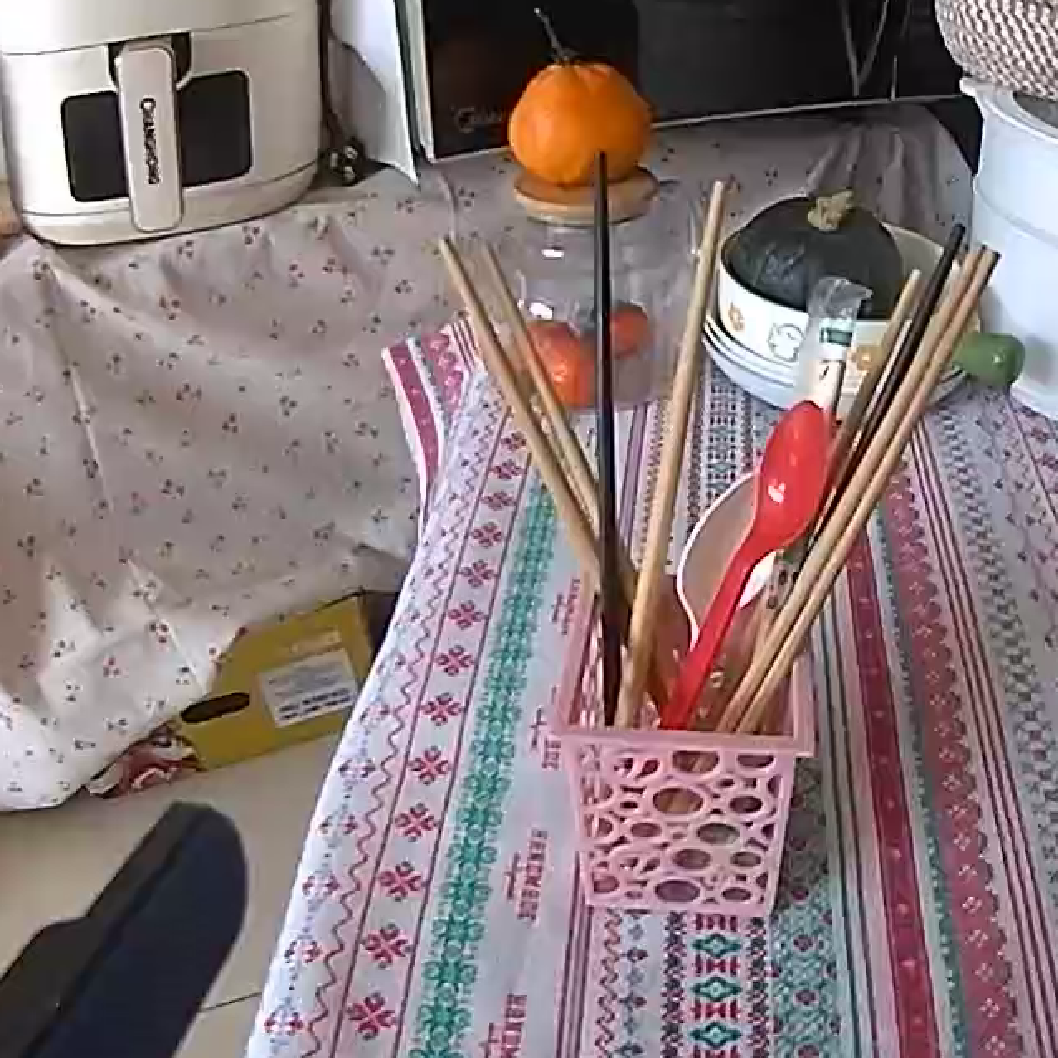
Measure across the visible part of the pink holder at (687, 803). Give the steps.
Actual span ~ 7.1 cm
Edge pixels: (561, 741), (792, 787)
Apparent span = sqrt((792 - 561)**2 + (787 - 741)**2) = 236 px
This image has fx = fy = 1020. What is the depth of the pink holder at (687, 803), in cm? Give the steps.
Distance from the camera = focal length * actual span / apparent span = 1020 * 7.1 / 236 = 30.7 cm
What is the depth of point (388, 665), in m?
0.44
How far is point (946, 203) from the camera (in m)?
0.86
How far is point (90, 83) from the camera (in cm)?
52.5
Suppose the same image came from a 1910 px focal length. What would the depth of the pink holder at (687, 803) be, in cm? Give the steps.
Distance from the camera = focal length * actual span / apparent span = 1910 * 7.1 / 236 = 57.5 cm
